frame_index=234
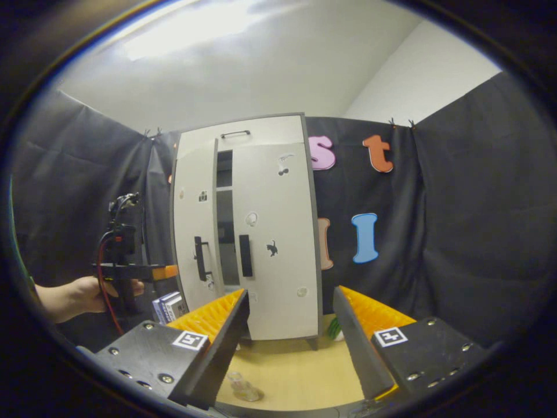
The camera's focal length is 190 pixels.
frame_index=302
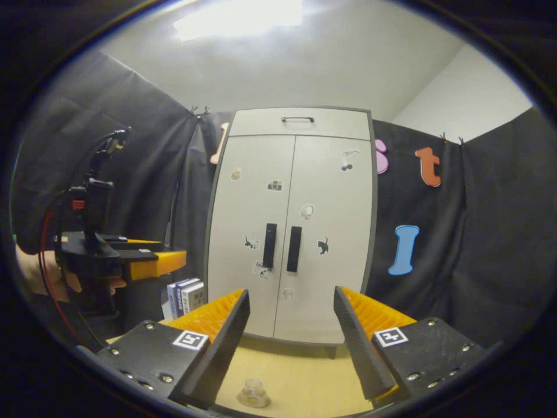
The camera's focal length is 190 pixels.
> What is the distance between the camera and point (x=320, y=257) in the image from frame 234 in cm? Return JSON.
{"result_cm": 53.5}
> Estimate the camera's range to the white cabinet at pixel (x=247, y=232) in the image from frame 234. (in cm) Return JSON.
{"result_cm": 56.0}
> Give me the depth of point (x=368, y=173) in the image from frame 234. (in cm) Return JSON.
{"result_cm": 97.4}
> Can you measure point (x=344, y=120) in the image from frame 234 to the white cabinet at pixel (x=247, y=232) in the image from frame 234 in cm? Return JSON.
{"result_cm": 102.6}
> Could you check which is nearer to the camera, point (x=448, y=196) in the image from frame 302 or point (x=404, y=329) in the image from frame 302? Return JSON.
{"result": "point (x=404, y=329) in the image from frame 302"}
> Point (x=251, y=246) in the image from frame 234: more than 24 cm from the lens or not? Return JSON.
{"result": true}
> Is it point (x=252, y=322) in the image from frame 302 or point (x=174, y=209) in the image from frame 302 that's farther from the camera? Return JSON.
{"result": "point (x=174, y=209) in the image from frame 302"}
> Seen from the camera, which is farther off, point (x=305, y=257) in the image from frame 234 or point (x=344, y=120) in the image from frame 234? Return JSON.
{"result": "point (x=344, y=120) in the image from frame 234"}
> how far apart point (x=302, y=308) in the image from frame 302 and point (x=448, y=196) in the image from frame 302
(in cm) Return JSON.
{"result_cm": 107.5}
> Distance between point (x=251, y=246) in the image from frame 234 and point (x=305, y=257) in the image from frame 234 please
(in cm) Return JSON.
{"result_cm": 16.9}
